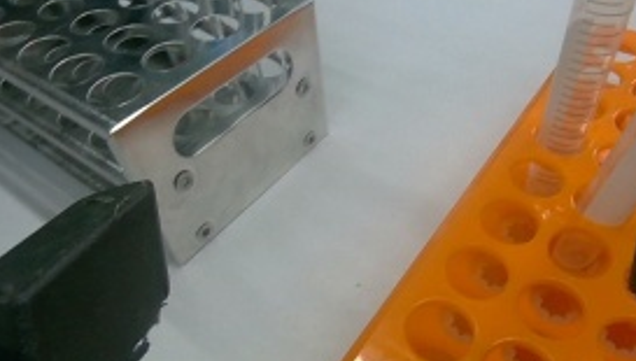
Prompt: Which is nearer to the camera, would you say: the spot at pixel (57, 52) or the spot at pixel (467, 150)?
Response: the spot at pixel (57, 52)

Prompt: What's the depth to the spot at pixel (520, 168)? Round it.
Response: 17 cm

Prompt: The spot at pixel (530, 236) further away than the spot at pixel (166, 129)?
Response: no

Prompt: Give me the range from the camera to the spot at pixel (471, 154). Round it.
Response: 24 cm

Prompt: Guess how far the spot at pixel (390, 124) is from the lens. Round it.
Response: 27 cm

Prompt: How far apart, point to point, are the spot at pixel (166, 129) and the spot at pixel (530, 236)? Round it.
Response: 13 cm

